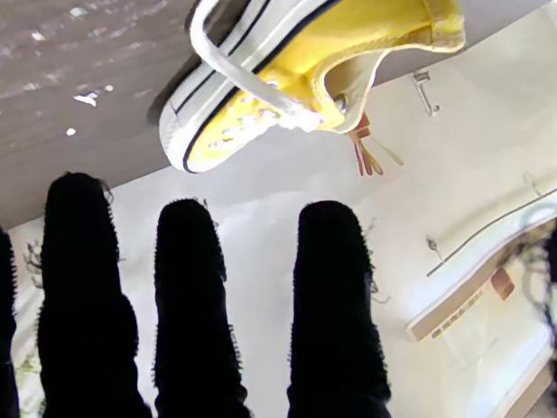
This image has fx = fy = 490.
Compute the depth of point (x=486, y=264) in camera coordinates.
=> 95.3 centimetres
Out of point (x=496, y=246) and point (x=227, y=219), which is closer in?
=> point (x=227, y=219)
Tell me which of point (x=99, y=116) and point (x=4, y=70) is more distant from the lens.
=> point (x=99, y=116)
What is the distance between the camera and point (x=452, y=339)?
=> 86.5 centimetres
